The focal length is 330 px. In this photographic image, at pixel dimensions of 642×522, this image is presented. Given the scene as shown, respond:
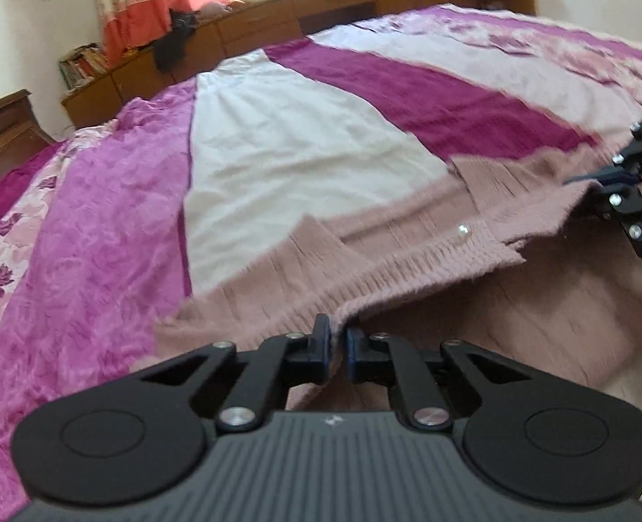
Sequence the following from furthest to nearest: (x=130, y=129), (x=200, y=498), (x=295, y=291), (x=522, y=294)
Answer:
1. (x=130, y=129)
2. (x=295, y=291)
3. (x=522, y=294)
4. (x=200, y=498)

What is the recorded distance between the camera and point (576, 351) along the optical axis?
0.14 metres

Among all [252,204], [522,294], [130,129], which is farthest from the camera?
[130,129]

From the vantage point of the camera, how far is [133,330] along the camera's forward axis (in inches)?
10.75

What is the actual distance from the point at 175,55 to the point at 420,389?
230.0 centimetres

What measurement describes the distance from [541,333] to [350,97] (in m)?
0.46

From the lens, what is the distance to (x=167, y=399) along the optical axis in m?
0.06

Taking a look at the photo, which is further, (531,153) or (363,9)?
(363,9)

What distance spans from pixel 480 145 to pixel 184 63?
2.12 meters

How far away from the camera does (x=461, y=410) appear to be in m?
0.07

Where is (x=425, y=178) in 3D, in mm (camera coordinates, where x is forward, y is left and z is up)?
(314, -105, 82)

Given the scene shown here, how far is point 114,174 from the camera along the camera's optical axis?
58.9 centimetres

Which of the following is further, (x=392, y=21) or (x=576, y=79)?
(x=392, y=21)

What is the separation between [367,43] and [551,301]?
0.92m

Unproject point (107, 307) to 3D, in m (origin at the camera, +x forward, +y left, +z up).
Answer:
(0.298, 0.227, -0.052)

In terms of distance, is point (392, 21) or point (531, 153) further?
point (392, 21)

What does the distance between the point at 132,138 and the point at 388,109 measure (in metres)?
0.73

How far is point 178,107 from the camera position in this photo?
0.88 metres

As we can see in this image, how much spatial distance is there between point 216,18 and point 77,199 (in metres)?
1.84

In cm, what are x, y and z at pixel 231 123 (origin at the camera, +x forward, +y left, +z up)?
(57.2, 17.1, 25.7)

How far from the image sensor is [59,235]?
0.41 meters

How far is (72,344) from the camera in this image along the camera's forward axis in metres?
0.25

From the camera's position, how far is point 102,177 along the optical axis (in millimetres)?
593
